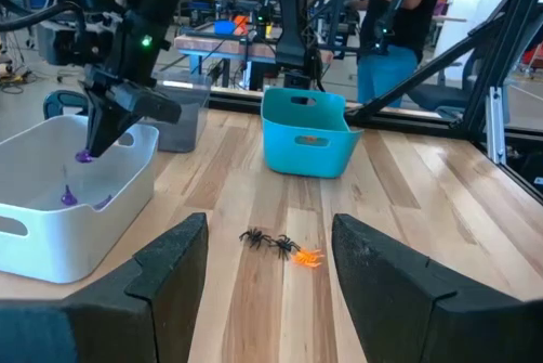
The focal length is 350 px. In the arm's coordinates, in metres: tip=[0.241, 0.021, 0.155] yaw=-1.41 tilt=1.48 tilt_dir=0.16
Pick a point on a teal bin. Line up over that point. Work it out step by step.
Teal bin: pixel (309, 139)
Where the gripper would land: below the image
Gap right in the image ~ 0.089 m
Gap up in the image ~ 0.376 m
Image right, in the arm's axes = (cos(yaw), sin(yaw)) = (cos(-1.41), sin(-1.41)) = (0.160, -0.987)
Image up, in the arm's axes = (-sin(yaw), cos(yaw)) = (0.987, 0.160)
Move = gap right * image right + gap up * image up = 0.089 * (0.160, -0.987) + 0.376 * (0.987, 0.160) = (0.385, -0.028) m
New position = tip + move = (0.241, 0.021) + (0.385, -0.028) = (0.626, -0.007) m
Distance to move = sqrt(0.385**2 + (-0.028)**2) = 0.386 m
Lined up before moving (within 0.02 m)? 0.386 >= 0.02, so no
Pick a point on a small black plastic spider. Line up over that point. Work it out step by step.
Small black plastic spider: pixel (256, 237)
Where the gripper would land: below the image
Gap right in the image ~ 0.015 m
Gap up in the image ~ 0.223 m
Image right, in the arm's axes = (cos(yaw), sin(yaw)) = (cos(-1.41), sin(-1.41)) = (0.160, -0.987)
Image up, in the arm's axes = (-sin(yaw), cos(yaw)) = (0.987, 0.160)
Move = gap right * image right + gap up * image up = 0.015 * (0.160, -0.987) + 0.223 * (0.987, 0.160) = (0.223, 0.021) m
New position = tip + move = (0.241, 0.021) + (0.223, 0.021) = (0.464, 0.042) m
Distance to move = sqrt(0.223**2 + 0.021**2) = 0.224 m
Lined up before moving (within 0.02 m)? 0.224 >= 0.02, so no
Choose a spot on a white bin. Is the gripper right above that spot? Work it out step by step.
White bin: pixel (30, 237)
Where the gripper would land: below the image
Gap right in the image ~ -0.172 m
Gap up in the image ~ 0.134 m
Image right, in the arm's axes = (cos(yaw), sin(yaw)) = (cos(-1.41), sin(-1.41)) = (0.160, -0.987)
Image up, in the arm's axes = (-sin(yaw), cos(yaw)) = (0.987, 0.160)
Move = gap right * image right + gap up * image up = -0.172 * (0.160, -0.987) + 0.134 * (0.987, 0.160) = (0.105, 0.191) m
New position = tip + move = (0.241, 0.021) + (0.105, 0.191) = (0.346, 0.212) m
Distance to move = sqrt(0.105**2 + 0.191**2) = 0.218 m
Lined up (within 0.02 m)? 0.218 >= 0.02, so no
